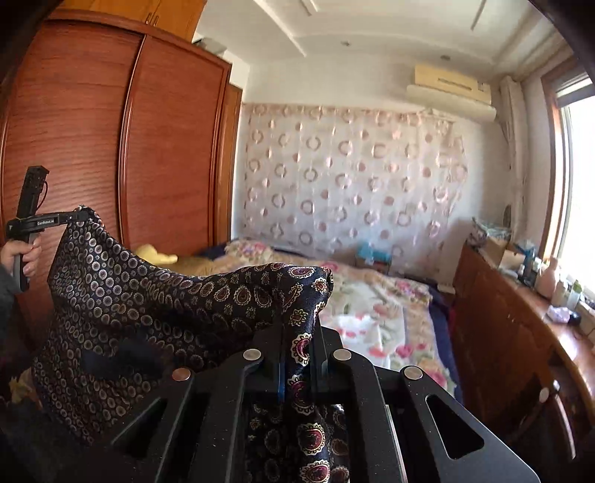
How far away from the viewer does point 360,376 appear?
6.4 centimetres

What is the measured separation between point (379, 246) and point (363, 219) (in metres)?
0.279

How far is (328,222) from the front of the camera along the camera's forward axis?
2.133 metres

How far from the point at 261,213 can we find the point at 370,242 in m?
1.099

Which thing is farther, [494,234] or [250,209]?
[250,209]

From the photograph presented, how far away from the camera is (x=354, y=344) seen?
0.927m

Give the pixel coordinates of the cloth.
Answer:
(141, 297)

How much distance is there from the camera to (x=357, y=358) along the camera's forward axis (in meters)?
0.074

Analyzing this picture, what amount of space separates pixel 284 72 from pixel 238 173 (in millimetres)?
1265

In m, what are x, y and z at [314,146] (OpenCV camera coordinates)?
(0.181, -0.991, 2.016)

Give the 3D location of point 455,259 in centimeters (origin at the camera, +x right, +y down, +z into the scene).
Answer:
(148.3, 6.9, 179.1)

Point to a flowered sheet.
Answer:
(372, 308)

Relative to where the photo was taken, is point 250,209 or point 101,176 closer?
point 101,176

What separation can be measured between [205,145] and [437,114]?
2.009 m

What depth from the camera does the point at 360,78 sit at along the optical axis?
1765 millimetres

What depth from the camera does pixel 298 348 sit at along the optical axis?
8.5cm

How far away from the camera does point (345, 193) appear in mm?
2028

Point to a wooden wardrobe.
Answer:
[93, 149]

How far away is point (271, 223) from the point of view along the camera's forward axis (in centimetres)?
232.2
